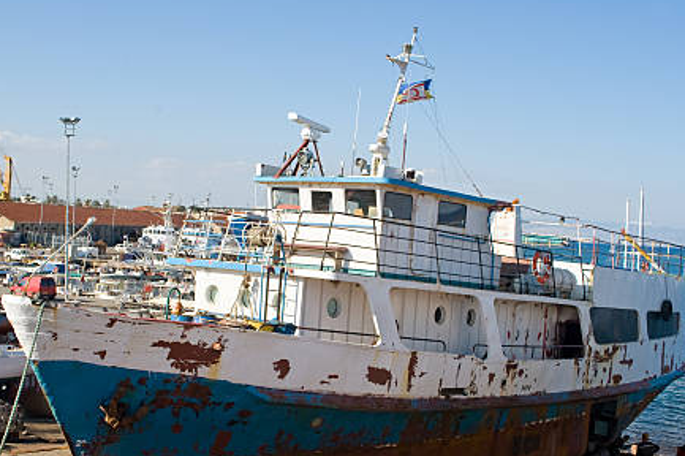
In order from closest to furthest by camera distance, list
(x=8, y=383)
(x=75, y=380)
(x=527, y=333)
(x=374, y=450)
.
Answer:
(x=75, y=380) < (x=374, y=450) < (x=527, y=333) < (x=8, y=383)

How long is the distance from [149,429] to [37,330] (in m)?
1.72

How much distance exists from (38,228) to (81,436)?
216 feet

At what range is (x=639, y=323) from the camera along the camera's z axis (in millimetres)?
16698

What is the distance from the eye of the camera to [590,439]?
53.3ft

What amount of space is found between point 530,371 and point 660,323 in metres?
5.73

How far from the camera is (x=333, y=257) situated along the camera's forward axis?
11.7 metres

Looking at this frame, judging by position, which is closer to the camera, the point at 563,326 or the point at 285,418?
the point at 285,418

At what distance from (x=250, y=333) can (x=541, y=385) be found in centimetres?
587

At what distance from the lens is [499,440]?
13.1 meters

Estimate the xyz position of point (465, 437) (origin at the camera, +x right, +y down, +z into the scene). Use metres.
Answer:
(1.84, 3.13, 12.42)

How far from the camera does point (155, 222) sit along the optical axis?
7888 cm

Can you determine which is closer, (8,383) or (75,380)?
(75,380)

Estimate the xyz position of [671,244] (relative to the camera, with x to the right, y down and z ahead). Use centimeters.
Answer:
(740, 38, 1896)

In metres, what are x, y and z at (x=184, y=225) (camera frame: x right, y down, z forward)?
(-2.44, -0.03, 12.86)

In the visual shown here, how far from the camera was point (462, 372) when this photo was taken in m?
12.1

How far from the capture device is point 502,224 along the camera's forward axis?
15.7 m

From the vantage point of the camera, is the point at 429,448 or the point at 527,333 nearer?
the point at 429,448

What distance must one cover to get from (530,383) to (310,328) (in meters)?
4.34

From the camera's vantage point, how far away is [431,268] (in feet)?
42.6

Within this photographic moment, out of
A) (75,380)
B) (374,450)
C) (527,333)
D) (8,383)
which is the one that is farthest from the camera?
(8,383)

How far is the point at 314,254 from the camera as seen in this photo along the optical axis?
1241 centimetres

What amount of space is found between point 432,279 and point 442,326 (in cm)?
77
